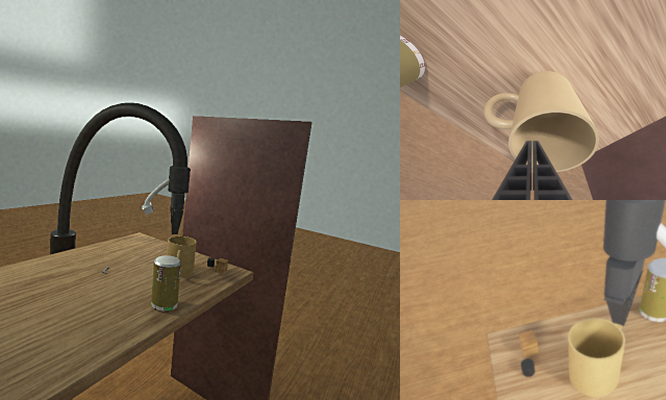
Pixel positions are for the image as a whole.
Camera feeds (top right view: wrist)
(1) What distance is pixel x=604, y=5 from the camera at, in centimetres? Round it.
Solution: 15cm
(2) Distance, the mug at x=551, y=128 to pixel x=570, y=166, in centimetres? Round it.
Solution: 7cm
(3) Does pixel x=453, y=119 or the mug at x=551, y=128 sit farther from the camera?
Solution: pixel x=453, y=119
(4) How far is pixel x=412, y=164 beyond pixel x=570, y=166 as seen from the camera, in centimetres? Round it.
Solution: 167cm
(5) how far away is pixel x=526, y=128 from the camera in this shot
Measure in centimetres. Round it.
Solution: 19cm
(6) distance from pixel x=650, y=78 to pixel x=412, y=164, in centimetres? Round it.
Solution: 265cm
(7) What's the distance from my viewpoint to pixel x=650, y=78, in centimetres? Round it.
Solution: 20cm
